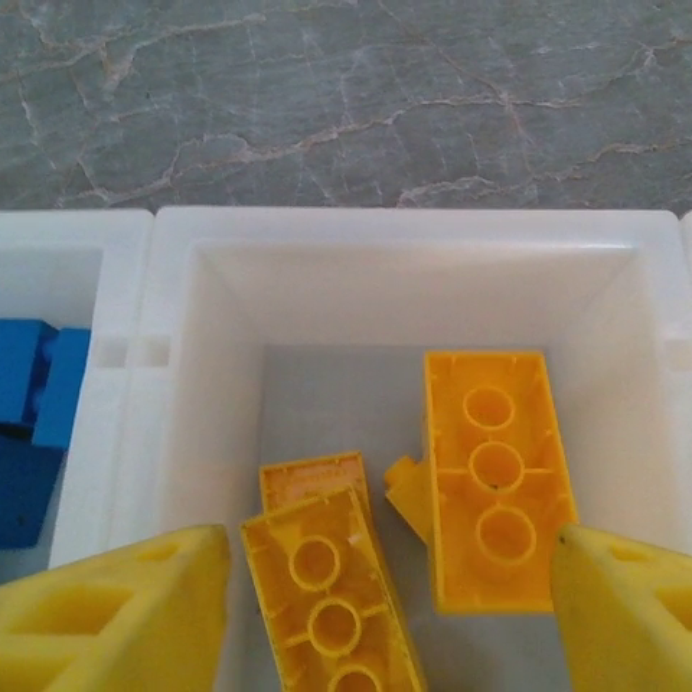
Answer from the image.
### How far must the jaws travel forward to reach the level of the yellow legos seen at column 489, row 477? [millimeters]
Something like 38 mm.

### Test item: indicate whether the yellow legos seen at column 489, row 477 is located left or right of the gripper.
The answer is right.

